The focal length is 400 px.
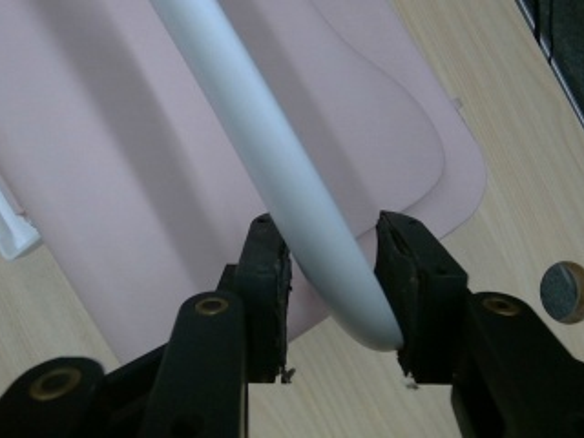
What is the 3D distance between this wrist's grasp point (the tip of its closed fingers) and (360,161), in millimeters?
57

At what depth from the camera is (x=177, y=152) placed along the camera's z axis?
0.151 metres

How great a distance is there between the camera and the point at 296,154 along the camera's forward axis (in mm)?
71

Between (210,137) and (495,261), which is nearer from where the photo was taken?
(210,137)

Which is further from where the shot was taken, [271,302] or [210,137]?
[210,137]

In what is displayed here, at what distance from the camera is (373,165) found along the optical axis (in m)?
0.159

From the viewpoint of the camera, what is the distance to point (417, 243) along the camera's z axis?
3.38 inches

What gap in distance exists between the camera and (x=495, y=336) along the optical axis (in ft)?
0.201

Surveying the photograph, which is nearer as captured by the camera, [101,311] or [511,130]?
[101,311]

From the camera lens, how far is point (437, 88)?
17.3 centimetres

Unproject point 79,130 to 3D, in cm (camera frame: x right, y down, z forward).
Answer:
(-7.8, -3.3, 14.6)

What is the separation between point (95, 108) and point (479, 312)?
144mm

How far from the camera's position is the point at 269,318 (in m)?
0.076

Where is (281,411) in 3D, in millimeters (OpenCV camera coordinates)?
(-7, 134, 276)

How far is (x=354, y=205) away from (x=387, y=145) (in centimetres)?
2.8

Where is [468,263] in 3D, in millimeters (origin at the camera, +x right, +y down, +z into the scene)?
(136, 34, 303)

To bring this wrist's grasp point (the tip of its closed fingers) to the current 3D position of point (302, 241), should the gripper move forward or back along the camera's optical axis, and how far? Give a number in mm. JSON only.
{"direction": "back", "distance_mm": 38}

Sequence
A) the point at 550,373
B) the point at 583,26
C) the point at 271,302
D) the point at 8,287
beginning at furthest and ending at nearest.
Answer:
the point at 583,26, the point at 8,287, the point at 271,302, the point at 550,373

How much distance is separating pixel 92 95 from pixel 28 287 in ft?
0.588

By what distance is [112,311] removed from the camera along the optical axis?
145mm

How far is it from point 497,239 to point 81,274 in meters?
0.288

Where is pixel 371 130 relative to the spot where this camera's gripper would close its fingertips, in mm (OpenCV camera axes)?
(21, -42, 47)

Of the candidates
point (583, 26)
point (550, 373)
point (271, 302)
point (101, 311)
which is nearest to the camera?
point (550, 373)

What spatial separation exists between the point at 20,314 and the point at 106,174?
17.8cm

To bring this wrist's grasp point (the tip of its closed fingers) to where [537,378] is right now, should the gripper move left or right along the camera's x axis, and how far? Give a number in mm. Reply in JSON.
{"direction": "right", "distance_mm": 22}

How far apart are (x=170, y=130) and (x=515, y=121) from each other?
288 mm

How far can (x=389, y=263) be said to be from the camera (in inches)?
3.57
